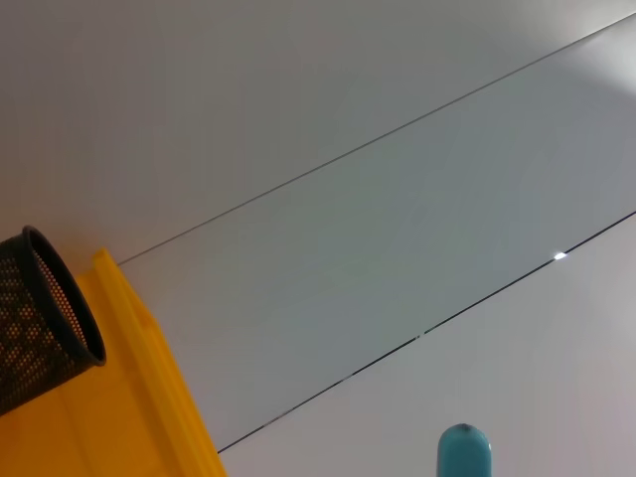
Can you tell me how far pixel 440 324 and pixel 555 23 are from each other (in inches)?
17.97

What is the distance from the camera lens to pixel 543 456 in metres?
0.764

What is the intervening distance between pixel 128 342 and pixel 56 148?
135 millimetres

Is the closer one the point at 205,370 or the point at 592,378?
the point at 205,370

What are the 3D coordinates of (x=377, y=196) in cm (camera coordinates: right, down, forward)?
(6.6, -4.5, 60.6)

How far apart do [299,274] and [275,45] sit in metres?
0.269

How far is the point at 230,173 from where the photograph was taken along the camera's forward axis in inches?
19.23

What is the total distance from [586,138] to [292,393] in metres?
0.486

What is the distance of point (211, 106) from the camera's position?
43.6 cm

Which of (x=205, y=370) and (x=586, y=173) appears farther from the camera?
(x=586, y=173)

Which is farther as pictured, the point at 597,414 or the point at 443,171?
the point at 597,414

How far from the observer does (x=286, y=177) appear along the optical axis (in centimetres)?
52.5

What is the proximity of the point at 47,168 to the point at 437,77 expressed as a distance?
1.075 feet

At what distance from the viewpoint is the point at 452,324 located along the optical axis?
2.891 ft

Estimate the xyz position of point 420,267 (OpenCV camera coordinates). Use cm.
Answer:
(13.6, 3.3, 74.8)

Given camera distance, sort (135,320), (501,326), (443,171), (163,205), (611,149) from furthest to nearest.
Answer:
(501,326)
(611,149)
(443,171)
(163,205)
(135,320)

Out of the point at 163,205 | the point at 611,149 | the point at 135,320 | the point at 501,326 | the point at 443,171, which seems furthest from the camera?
the point at 501,326

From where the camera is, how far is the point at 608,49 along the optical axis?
2.054 ft

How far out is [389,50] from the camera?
483 mm

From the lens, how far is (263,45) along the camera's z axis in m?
0.423

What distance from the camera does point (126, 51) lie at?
37.7 centimetres

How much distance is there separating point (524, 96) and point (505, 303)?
372mm

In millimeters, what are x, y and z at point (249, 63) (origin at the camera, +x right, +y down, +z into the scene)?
(-43, -125, 427)
